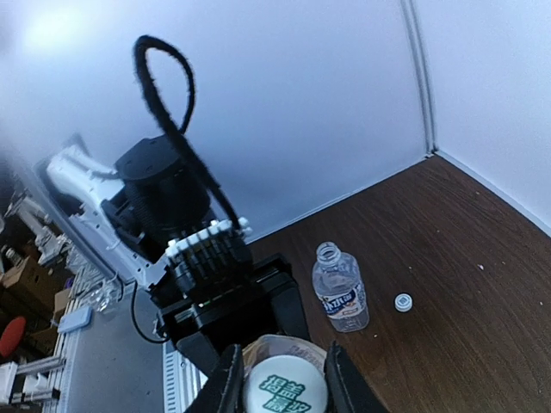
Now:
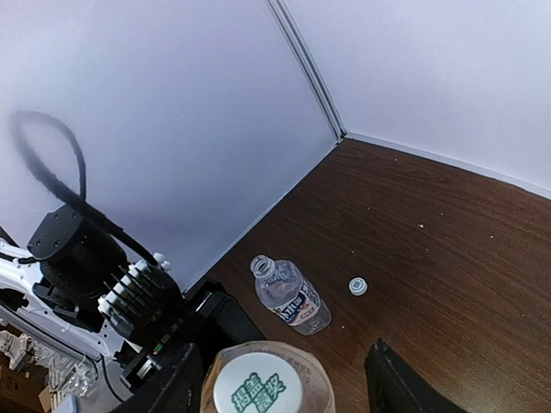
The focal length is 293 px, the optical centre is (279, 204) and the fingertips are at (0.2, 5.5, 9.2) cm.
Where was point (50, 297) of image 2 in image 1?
[117, 217]
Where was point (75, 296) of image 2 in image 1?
[151, 223]
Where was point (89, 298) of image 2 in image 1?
[162, 229]
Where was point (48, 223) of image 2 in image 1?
[143, 147]
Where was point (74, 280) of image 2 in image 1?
[157, 208]
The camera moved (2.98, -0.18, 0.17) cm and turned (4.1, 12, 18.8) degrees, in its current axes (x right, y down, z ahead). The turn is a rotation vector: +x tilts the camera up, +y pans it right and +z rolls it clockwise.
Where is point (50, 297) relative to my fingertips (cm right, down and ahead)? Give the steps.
Same point in image 1: (117, 217)
Lens distortion: too large to triangulate
Estimated depth ≈ 21.6 cm
Right of the camera ≈ -22.6 cm
Down from the camera ≈ 9.1 cm
From the fingertips = (right, down, depth) − fingertips = (-22.6, 9.1, 21.6) − (0.2, 5.5, 9.2) = (-22.8, 3.6, 12.4) cm
Between the fingers? no
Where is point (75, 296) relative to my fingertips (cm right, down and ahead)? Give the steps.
Same point in image 1: (151, 223)
Lens distortion: too large to triangulate
Estimated depth ≈ 17.7 cm
Right of the camera ≈ -15.5 cm
Down from the camera ≈ 7.0 cm
From the fingertips = (right, down, depth) − fingertips = (-15.5, 7.0, 17.7) − (0.2, 5.5, 9.2) = (-15.7, 1.5, 8.5) cm
Between the fingers? no
